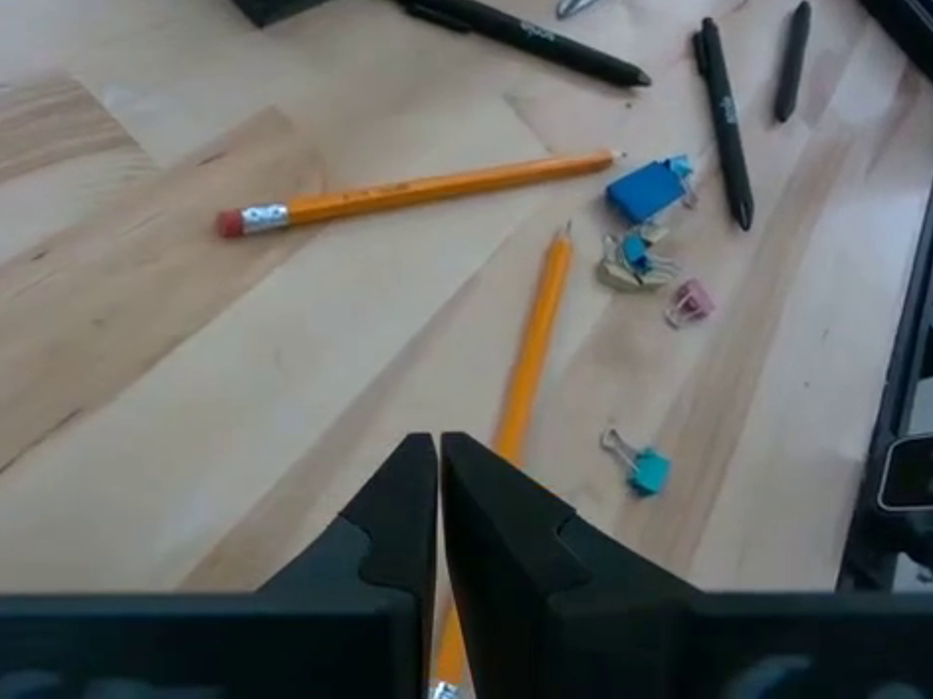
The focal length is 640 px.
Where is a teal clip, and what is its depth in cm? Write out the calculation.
Location: (648, 464)
Edge pixels: (607, 430), (663, 486)
Apparent size = √((663 − 607)² + (486 − 430)²) = 79 px
True size ≈ 2.6 cm
Depth = focal length × true size ÷ apparent size = 640 × 2.6 ÷ 79 = 21.1 cm
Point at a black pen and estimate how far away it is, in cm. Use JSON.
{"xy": [706, 42], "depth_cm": 35.4}
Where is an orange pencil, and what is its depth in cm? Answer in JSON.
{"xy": [319, 206], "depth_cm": 20.0}
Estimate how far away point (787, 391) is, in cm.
27.9
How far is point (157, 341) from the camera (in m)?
0.168
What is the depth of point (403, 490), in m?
0.081
